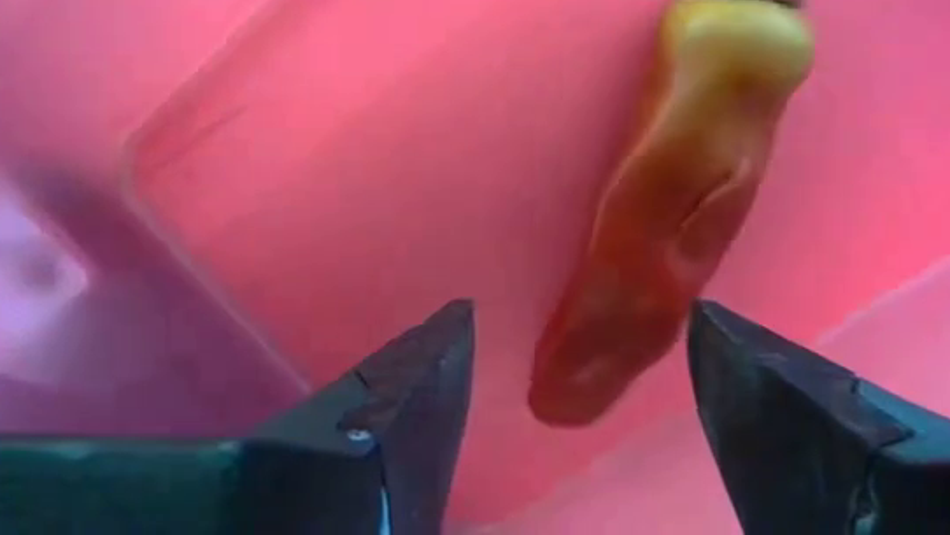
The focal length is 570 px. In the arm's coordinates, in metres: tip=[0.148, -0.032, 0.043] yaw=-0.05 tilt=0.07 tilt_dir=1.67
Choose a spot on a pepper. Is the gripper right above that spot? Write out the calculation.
Pepper: pixel (735, 58)
Going straight down, the gripper lands at: (548, 233)
Error right in the picture ≈ 0.036 m
Error up in the picture ≈ 0.049 m
Picture right, in the arm's axes = (cos(yaw), sin(yaw)) = (cos(-0.05), sin(-0.05)) = (0.999, -0.050)
Picture up, in the arm's axes = (-sin(yaw), cos(yaw)) = (0.050, 0.999)
Move = error right × picture right + error up × picture up = 0.036 × (0.999, -0.050) + 0.049 × (0.050, 0.999) = (0.038, 0.047) m
New position = tip + move = (0.148, -0.032) + (0.038, 0.047) = (0.186, 0.015) m
Length of the move = √(0.038² + 0.047²) = 0.060 m
Lined up (within 0.02 m)? 0.060 ≥ 0.02, so no
